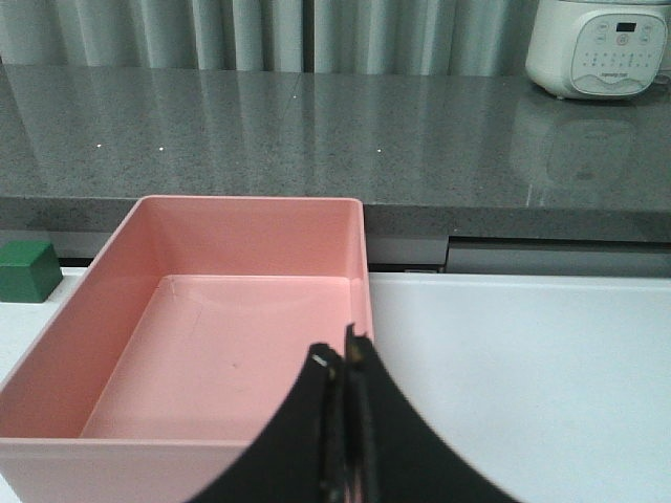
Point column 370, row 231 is 5.1 centimeters above the table.
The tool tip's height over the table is 26.4 centimeters.
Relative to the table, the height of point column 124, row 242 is 8.6 centimeters.
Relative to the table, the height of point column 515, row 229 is 6.3 centimeters.
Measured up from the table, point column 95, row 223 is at 5.8 centimeters.
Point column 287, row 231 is 6.3 centimeters above the table.
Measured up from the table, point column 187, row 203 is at 9.6 centimeters.
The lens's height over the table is 35.1 centimeters.
